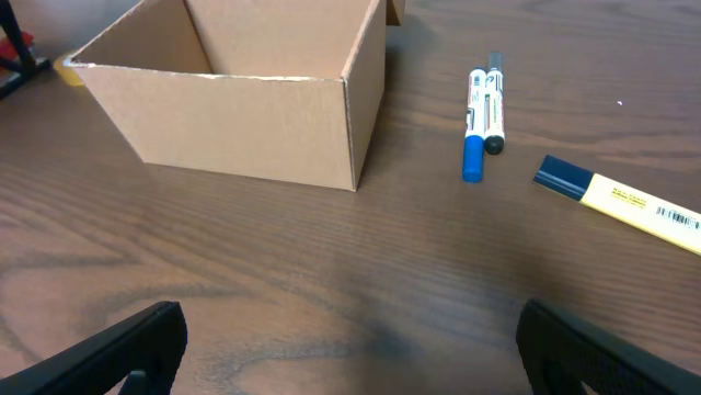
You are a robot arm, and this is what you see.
Question: After turning this image a quarter turn clockwise, is the blue-capped marker at (473, 153) above or below the highlighter at (658, 217)?
A: below B: above
Answer: B

Question: When handing tools across in bottom-to-top image order, which of the highlighter at (658, 217) or the blue-capped marker at (473, 153) passes over last?
A: the highlighter B: the blue-capped marker
Answer: B

Question: In a mirrored, selfie-style preview of this shot, which way from the highlighter at (658, 217) is the blue-capped marker at (473, 153): left or right?
A: right B: left
Answer: A

